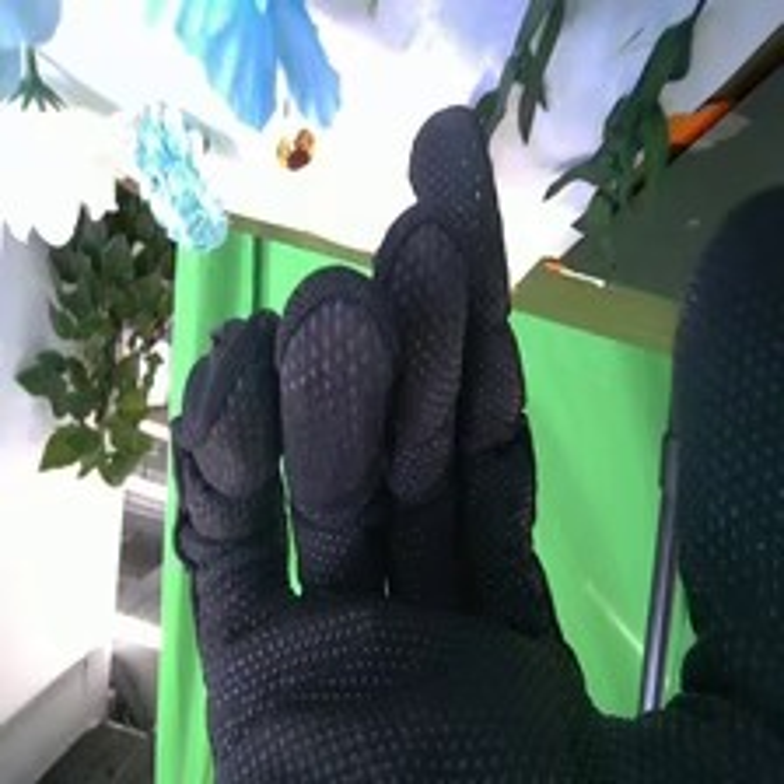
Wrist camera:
**Imagine arms parked at each side of the frame. Which arm, right or left, would need to stretch less to reach the light-blue bloom?**
Left.

**If a crop mistakenly cut the light-blue bloom out of the photo, which half was kept, right or left?**
Right.

**Could the gripper sweep through the whole left half of the photo and hit the blue flower @ x=264, y=57?**
Yes.

**If two balls were rolled at equal speed straight from the camera, one to the light-blue bloom and one to the blue flower @ x=264, y=57, which object would be hit later, the blue flower @ x=264, y=57 or the light-blue bloom?**
The light-blue bloom.

